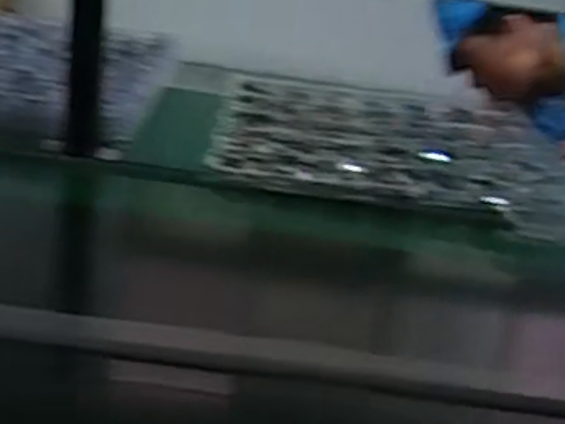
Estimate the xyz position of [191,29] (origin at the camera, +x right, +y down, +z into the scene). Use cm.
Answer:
(-16.4, -32.9, 166.4)

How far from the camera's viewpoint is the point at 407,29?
161.2 centimetres

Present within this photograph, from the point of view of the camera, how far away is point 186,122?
4.517 ft

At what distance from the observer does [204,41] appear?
1.673 meters

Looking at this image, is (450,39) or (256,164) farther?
(450,39)

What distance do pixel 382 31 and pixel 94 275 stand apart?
0.656 meters

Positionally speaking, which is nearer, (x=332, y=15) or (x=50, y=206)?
(x=50, y=206)

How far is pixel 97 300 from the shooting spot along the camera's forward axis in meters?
1.464

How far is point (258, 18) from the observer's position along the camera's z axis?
163.3 cm

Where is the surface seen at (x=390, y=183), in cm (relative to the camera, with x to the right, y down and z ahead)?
(14.6, -3.8, 123.4)

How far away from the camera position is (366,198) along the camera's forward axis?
1.255m

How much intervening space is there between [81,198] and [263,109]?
1.150 feet

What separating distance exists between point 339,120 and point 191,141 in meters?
0.323

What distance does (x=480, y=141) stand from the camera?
144.5 centimetres

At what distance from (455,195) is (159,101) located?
50.8 centimetres

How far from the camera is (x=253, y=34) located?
165.1cm

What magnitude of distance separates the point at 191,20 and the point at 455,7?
0.484 meters

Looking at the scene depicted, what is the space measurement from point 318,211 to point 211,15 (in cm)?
52.5

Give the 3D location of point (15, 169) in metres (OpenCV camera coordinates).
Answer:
(-0.374, -0.060, 1.290)

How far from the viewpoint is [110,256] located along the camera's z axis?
4.692 ft
